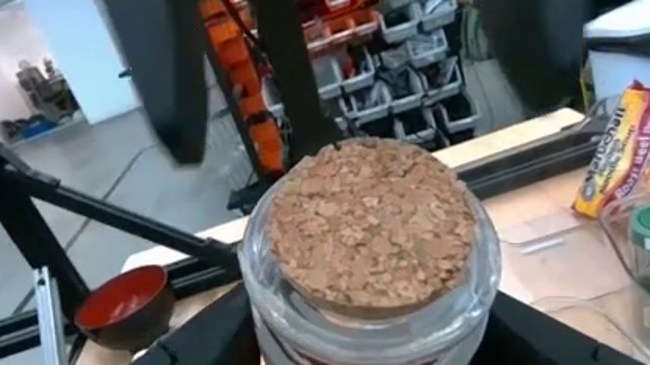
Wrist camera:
Prompt: please estimate depth for the spot at [257, 83]
Report lengths in feet.
Response: 8.5 feet.

Prompt: Give me the range from the camera to the cork lid at [371, 282]. Report lengths in feet.
Response: 0.2 feet.

Prompt: How far is the spot at [75, 193] from where the picture was taken (feet)?
Response: 2.0 feet.

Prompt: How far does the cork lid at [371, 282] sit from the spot at [46, 345] (feet)?
Response: 2.1 feet.

